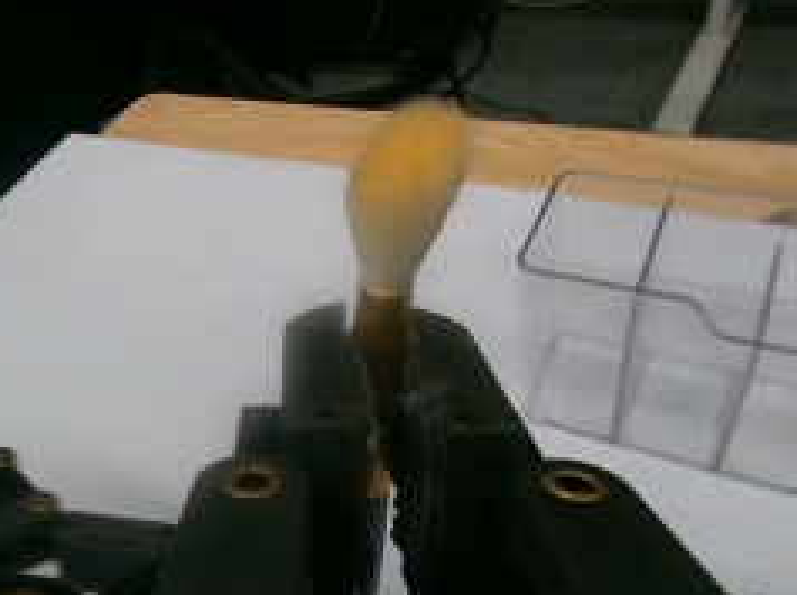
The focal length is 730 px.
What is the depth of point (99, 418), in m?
0.41
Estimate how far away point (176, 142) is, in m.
0.63
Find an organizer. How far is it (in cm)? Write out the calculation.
Location: (697, 381)
Endpoints: (703, 465), (740, 192)
Size in pixels = √((740 - 703)² + (465 - 192)²) = 275 px
True size ≈ 11.2 cm
Depth = focal length · true size / size in pixels = 730 · 11.2 / 275 = 29.7 cm
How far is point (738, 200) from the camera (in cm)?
27.3
